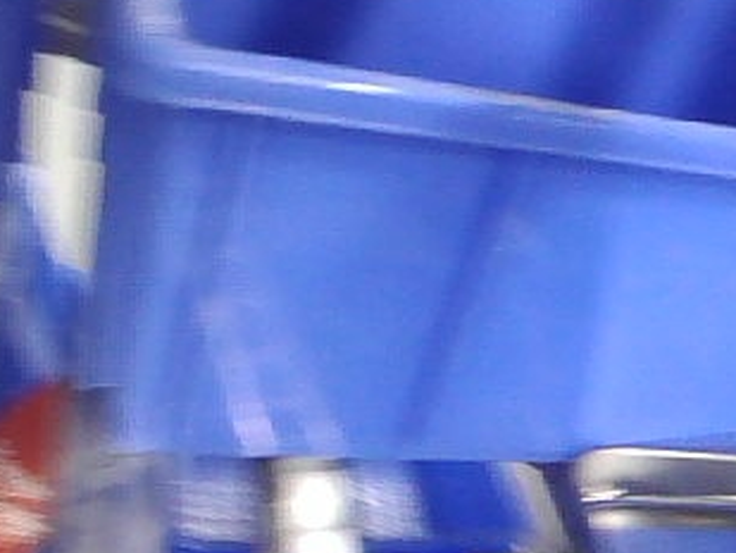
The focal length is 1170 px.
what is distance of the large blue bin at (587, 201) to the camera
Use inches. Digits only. 17.0
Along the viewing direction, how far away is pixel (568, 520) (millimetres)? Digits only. 509
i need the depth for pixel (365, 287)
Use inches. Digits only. 17.0
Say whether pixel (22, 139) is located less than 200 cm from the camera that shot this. Yes.
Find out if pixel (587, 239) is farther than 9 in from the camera Yes.
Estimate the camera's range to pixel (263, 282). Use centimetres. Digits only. 42.8
